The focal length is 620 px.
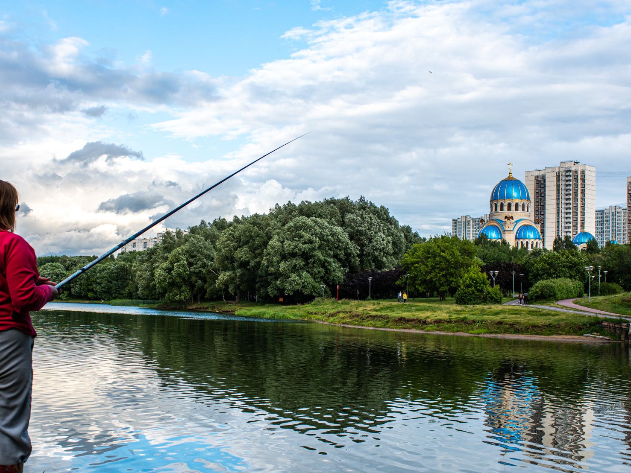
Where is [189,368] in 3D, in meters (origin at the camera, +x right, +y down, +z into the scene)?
(-4.16, 4.38, 20.16)

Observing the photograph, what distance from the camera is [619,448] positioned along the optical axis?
11402mm

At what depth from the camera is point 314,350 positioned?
93.6 ft

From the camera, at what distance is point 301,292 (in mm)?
69090

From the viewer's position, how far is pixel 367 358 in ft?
84.0

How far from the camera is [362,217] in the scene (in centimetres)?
8069

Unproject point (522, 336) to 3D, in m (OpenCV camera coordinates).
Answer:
(13.04, 6.42, 40.52)

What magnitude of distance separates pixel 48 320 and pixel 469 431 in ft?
143

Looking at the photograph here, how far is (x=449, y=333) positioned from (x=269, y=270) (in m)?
28.8

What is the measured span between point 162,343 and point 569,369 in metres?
17.6

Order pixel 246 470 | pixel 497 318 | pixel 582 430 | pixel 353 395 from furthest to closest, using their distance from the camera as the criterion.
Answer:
pixel 497 318 > pixel 353 395 > pixel 582 430 > pixel 246 470

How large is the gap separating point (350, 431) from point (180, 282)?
69095 millimetres

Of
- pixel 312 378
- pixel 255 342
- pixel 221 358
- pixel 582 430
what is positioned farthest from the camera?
pixel 255 342

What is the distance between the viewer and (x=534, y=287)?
74.7 meters

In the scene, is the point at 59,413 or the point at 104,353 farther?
the point at 104,353

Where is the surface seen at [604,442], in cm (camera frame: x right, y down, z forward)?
(533, 383, 1186)

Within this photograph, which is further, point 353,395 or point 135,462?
point 353,395

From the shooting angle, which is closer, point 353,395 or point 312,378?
point 353,395

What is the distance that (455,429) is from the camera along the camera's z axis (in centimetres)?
1233

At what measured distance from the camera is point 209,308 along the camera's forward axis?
75.3 metres

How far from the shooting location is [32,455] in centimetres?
906

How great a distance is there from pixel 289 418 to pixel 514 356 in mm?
18127

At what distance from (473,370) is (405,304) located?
116 feet
